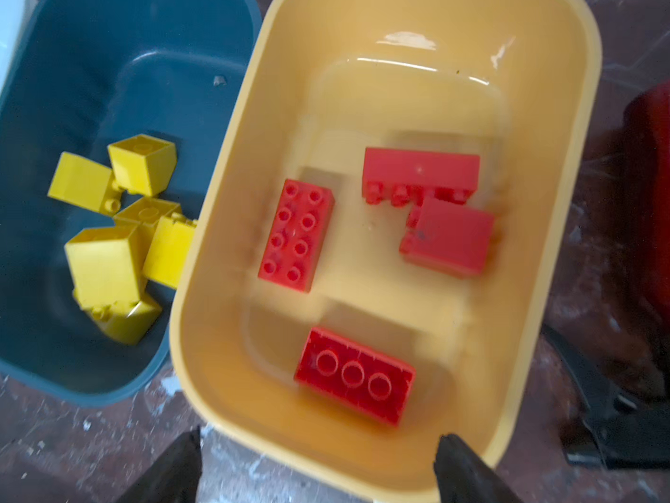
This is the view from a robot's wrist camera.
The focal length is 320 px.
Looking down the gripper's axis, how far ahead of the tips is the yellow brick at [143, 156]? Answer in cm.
16.6 cm forward.
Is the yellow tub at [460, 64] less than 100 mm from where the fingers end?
Nope
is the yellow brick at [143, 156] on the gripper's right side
Nope
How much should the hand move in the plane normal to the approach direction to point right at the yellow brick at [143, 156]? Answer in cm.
11.3 cm left / 5.0 cm up.
